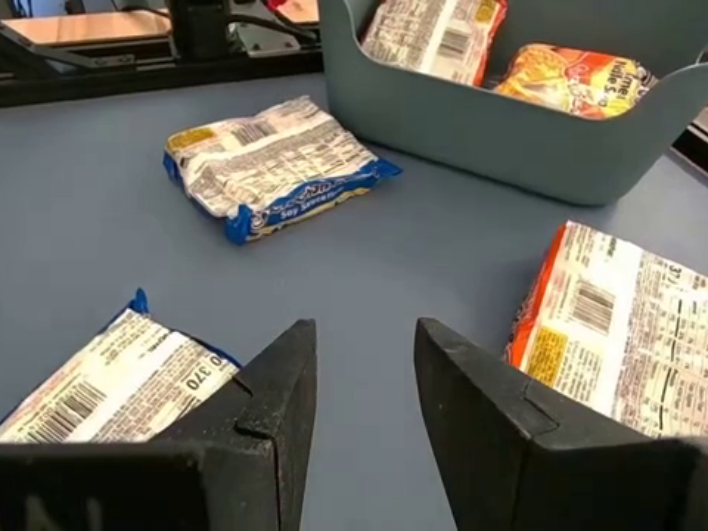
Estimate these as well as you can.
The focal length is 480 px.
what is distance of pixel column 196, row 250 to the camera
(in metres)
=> approx. 0.295 metres
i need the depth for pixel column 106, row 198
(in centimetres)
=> approx. 31.9 centimetres
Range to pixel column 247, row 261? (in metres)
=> approx. 0.292 metres
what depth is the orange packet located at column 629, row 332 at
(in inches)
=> approx. 9.4 inches
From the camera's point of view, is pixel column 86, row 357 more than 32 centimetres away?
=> no
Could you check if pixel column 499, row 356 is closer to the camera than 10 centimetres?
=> no
